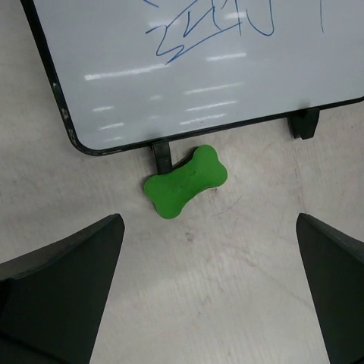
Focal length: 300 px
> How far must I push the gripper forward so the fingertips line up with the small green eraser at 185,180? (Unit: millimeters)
85 mm.
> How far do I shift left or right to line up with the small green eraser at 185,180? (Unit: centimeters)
Left by 2.2 cm.
